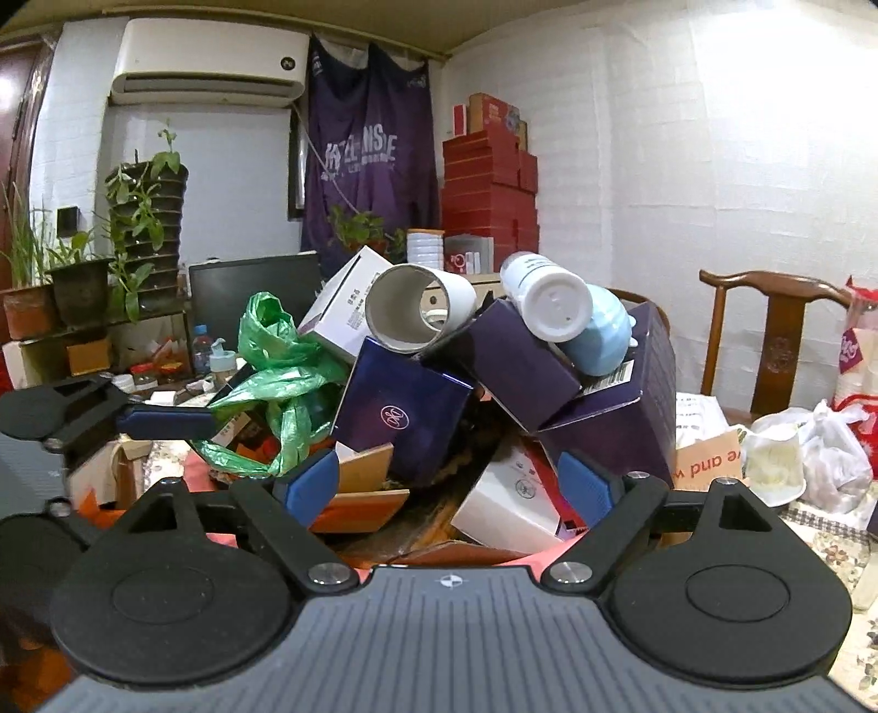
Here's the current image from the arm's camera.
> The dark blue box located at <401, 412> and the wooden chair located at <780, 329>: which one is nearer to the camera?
the dark blue box
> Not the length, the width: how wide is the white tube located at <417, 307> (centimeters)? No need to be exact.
about 5cm
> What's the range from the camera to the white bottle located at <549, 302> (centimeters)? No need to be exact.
about 18cm
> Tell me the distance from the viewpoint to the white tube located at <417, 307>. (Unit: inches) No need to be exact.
about 8in
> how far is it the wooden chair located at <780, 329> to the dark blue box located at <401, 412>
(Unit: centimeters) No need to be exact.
about 103cm
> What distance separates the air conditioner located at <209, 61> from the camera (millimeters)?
about 1064mm
